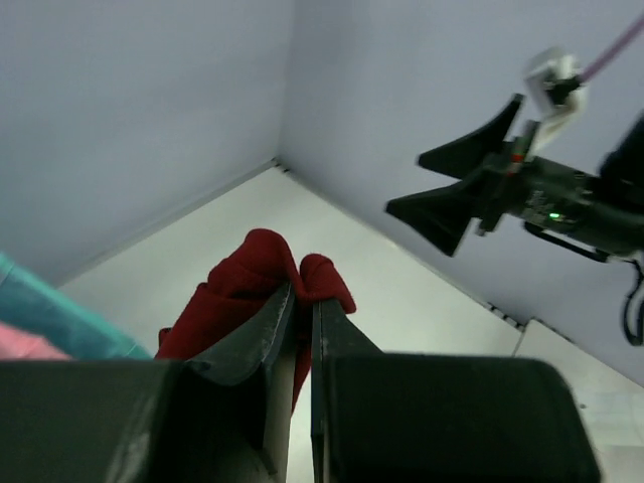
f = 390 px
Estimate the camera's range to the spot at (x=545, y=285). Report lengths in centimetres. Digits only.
77.2
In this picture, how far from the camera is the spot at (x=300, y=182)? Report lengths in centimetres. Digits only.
99.6
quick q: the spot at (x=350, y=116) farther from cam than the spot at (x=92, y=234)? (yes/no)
yes
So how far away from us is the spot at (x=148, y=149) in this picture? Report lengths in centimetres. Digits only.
71.8
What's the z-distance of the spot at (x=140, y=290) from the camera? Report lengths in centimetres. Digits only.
71.4
